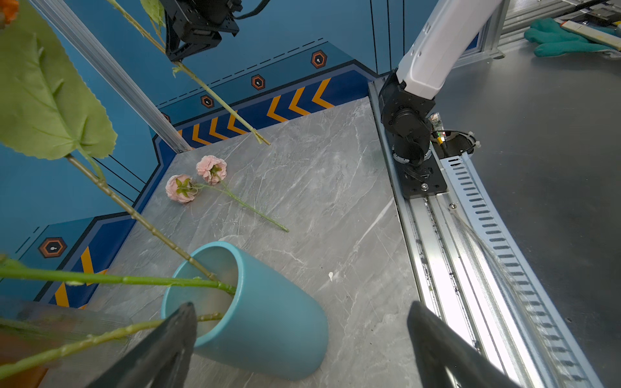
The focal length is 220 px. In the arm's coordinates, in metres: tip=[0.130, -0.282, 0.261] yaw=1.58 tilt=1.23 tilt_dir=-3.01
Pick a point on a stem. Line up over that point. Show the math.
Stem: pixel (52, 354)
Spot straight below the gripper: (371, 372)
Gap right in the picture ≈ -0.128 m
Gap up in the picture ≈ -0.008 m (as if seen from straight overhead; perspective puts the point's pixel above the landing spot)
Picture right, in the arm's axes = (cos(yaw), sin(yaw)) = (cos(1.58), sin(1.58)) = (-0.009, 1.000)
Picture up, in the arm's axes = (-sin(yaw), cos(yaw)) = (-1.000, -0.009)
Move = gap right * picture right + gap up * picture up = -0.128 * (-0.009, 1.000) + (-0.008) * (-1.000, -0.009) = (0.009, -0.128) m
Goal = tip + move = (0.130, -0.282) + (0.009, -0.128) = (0.139, -0.410) m
Length of the move = sqrt(0.009^2 + (-0.128)^2) = 0.128 m
Lined up to begin with (within 0.02 m)? 0.128 >= 0.02, so no
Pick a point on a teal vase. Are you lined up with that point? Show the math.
Teal vase: pixel (268, 337)
Spot straight below the gripper: (371, 372)
Gap right in the picture ≈ -0.062 m
Gap up in the picture ≈ 0.013 m
Picture right, in the arm's axes = (cos(yaw), sin(yaw)) = (cos(1.58), sin(1.58)) = (-0.009, 1.000)
Picture up, in the arm's axes = (-sin(yaw), cos(yaw)) = (-1.000, -0.009)
Move = gap right * picture right + gap up * picture up = -0.062 * (-0.009, 1.000) + 0.013 * (-1.000, -0.009) = (-0.012, -0.062) m
Goal = tip + move = (0.130, -0.282) + (-0.012, -0.062) = (0.118, -0.344) m
Length of the move = sqrt((-0.012)^2 + (-0.062)^2) = 0.063 m
Lined up (within 0.02 m)? 0.063 >= 0.02, so no
